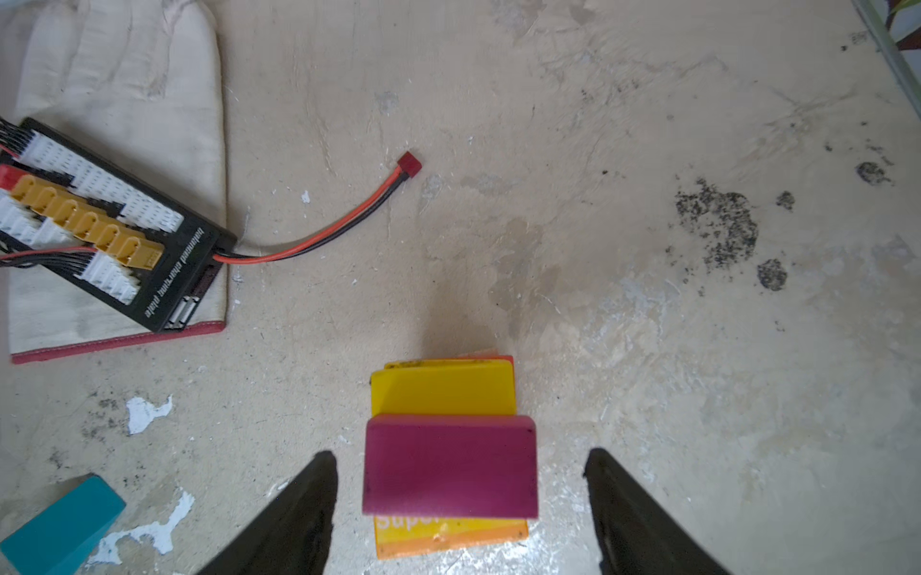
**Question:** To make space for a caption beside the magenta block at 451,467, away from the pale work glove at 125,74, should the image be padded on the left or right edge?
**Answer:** right

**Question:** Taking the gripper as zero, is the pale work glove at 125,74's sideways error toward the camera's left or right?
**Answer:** left

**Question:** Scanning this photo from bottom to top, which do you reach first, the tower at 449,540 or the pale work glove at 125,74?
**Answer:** the tower

